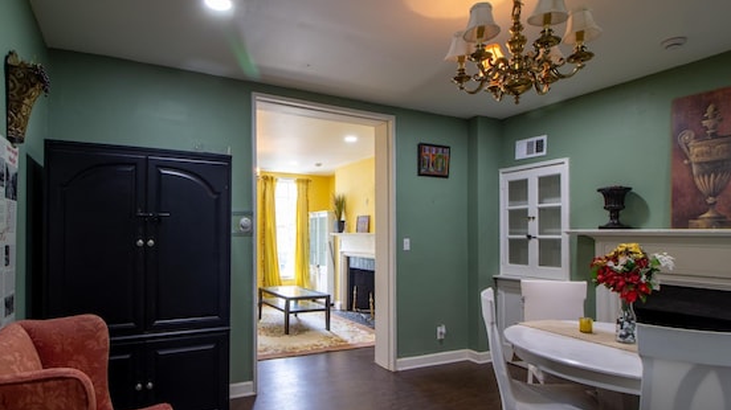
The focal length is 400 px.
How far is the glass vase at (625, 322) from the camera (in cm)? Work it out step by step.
Edges: (625, 300), (625, 344)
Real span ~ 23.0 cm
Apparent span = 344 - 300 = 44 px
Distance from the camera = focal length * real span / apparent span = 400 * 23.0 / 44 = 209.1 cm
